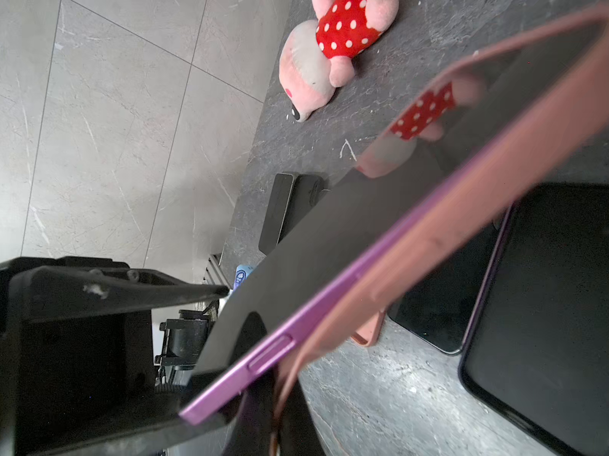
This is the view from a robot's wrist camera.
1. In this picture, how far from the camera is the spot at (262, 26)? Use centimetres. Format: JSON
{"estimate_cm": 66.4}
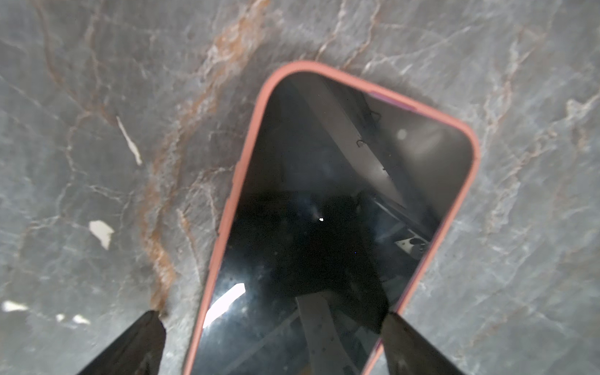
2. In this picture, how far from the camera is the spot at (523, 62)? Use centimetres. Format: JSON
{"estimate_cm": 9.7}
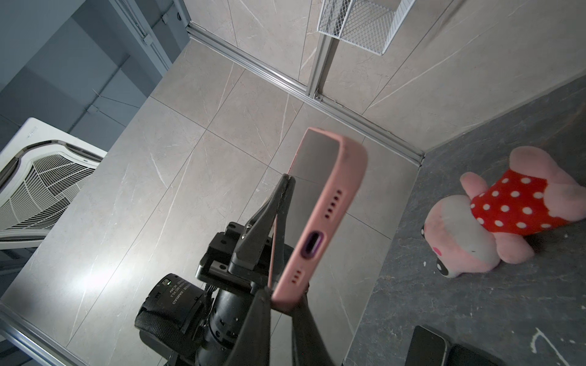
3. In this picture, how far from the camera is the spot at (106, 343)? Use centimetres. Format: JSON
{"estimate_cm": 56.5}
